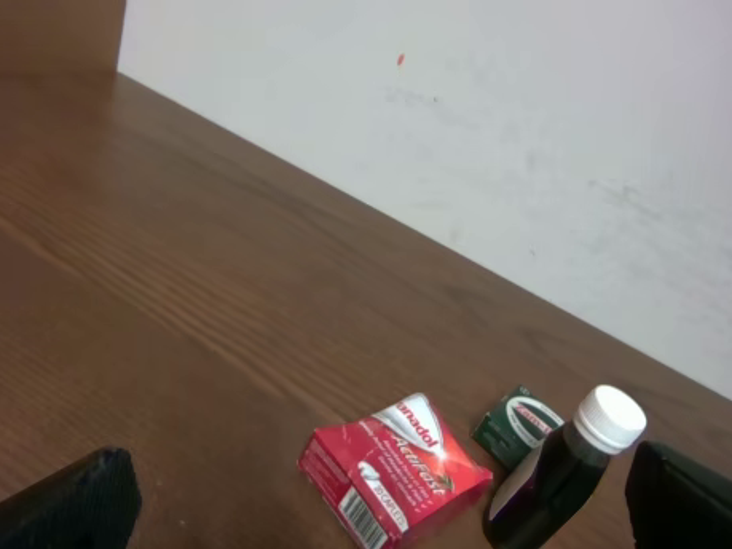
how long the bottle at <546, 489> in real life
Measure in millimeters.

117 millimeters

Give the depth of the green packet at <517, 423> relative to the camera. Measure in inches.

14.2 inches

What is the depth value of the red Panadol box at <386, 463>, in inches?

10.7 inches

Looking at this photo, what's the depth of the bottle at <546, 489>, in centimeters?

27.5 centimeters

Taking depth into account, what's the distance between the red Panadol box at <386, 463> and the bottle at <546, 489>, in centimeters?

8.7 centimeters

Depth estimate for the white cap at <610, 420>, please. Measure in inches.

10.1 inches

